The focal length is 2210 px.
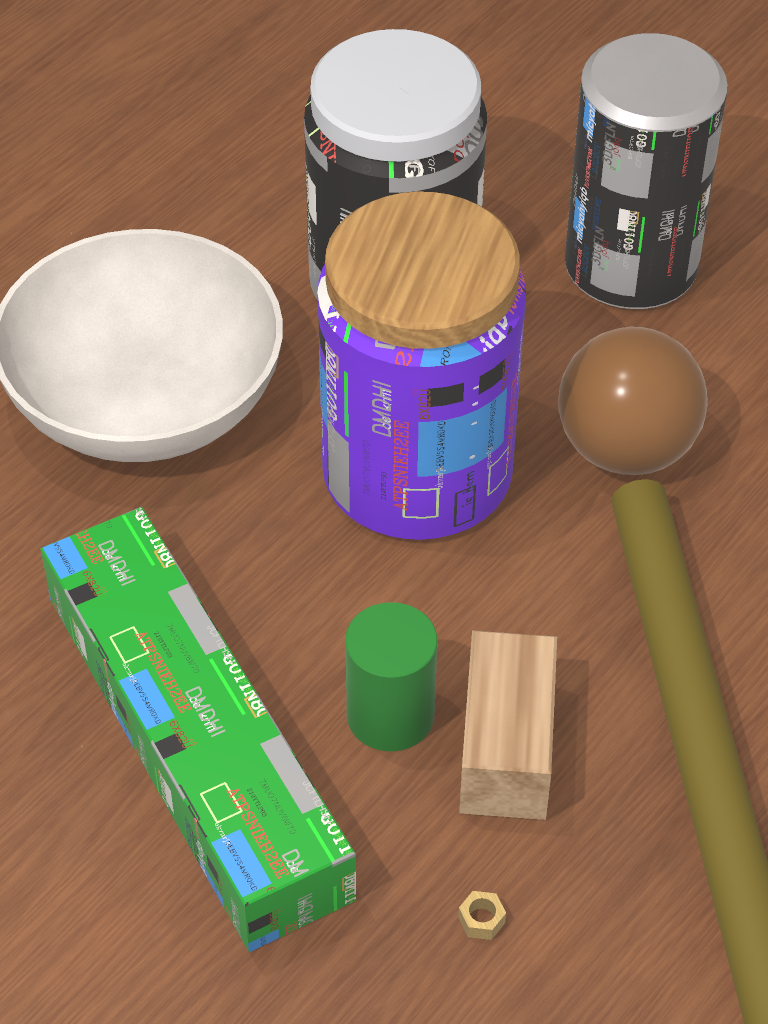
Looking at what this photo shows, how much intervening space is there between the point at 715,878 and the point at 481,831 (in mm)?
97

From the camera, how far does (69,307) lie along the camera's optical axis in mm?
1048

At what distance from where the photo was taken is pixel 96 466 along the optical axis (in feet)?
3.33

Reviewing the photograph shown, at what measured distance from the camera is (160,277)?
3.465 feet

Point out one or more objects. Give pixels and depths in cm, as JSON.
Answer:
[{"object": "can", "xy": [643, 169], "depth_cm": 100.2}, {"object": "ball", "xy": [632, 401], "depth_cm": 96.2}]

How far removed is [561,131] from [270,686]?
378 mm

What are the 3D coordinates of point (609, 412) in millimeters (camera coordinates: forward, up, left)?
(965, 43, -98)

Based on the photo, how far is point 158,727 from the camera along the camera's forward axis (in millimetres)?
879

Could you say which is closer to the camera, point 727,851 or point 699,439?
point 727,851

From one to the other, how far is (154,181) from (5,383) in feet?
0.63

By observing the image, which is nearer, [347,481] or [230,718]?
[230,718]

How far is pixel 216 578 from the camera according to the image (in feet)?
3.19

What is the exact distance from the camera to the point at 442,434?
0.93 meters

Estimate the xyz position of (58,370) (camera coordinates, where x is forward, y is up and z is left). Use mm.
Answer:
(1039, 66, 153)

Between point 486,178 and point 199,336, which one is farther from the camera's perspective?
point 486,178

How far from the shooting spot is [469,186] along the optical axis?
1.01 metres

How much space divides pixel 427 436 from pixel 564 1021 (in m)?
0.25

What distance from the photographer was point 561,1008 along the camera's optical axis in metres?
0.85
